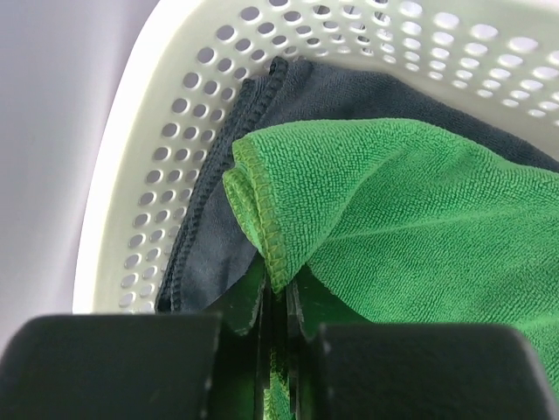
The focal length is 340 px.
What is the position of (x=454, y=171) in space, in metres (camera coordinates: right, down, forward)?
(0.068, -0.016, 0.136)

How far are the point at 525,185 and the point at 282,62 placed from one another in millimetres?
113

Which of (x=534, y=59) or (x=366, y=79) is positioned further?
(x=366, y=79)

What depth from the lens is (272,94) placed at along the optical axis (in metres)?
0.16

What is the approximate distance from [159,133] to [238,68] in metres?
0.04

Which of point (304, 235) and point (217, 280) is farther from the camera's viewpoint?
point (217, 280)

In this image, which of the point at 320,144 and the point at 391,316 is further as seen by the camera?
the point at 391,316

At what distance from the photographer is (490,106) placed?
0.463 ft

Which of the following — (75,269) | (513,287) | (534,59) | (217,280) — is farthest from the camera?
(217,280)

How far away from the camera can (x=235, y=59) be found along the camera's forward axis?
0.14 m

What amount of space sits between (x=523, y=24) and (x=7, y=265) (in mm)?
190

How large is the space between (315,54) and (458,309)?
0.412 feet

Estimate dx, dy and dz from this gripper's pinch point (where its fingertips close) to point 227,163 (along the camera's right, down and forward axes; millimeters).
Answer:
(-27, -42, 21)

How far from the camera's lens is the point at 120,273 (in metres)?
0.17

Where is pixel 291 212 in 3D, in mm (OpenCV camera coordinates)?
(2, 0, 110)

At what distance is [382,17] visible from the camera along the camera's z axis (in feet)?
0.39

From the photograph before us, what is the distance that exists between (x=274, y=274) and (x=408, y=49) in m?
0.10

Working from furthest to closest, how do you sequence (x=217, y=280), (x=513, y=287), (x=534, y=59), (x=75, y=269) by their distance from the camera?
1. (x=217, y=280)
2. (x=75, y=269)
3. (x=513, y=287)
4. (x=534, y=59)

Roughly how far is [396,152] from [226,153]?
8.0 cm

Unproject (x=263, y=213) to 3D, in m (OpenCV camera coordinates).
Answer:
(-0.007, 0.001, 0.107)

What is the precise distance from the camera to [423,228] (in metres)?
0.14

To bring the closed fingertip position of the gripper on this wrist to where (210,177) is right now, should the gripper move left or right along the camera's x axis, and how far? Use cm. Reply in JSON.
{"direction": "left", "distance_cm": 3.6}

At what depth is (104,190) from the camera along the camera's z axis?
5.49 inches

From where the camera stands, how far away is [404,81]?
0.504ft

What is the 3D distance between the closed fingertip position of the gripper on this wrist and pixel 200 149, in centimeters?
6.4

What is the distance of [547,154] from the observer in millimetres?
147

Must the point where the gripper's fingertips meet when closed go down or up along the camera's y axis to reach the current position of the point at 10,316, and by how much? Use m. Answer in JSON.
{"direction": "down", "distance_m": 0.027}
